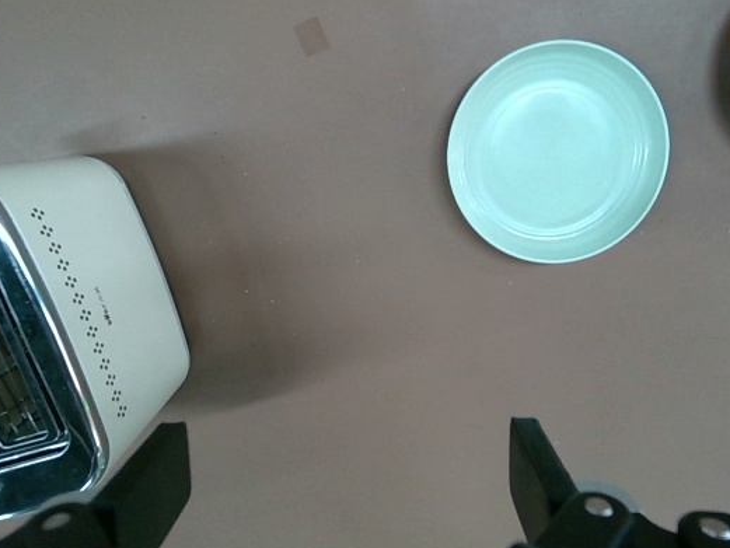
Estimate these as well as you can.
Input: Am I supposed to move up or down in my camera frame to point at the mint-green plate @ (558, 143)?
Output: It's up.
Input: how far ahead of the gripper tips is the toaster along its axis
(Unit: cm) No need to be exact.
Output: 20 centimetres or so.
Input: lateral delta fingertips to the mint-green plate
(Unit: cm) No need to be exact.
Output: About 17 centimetres right.
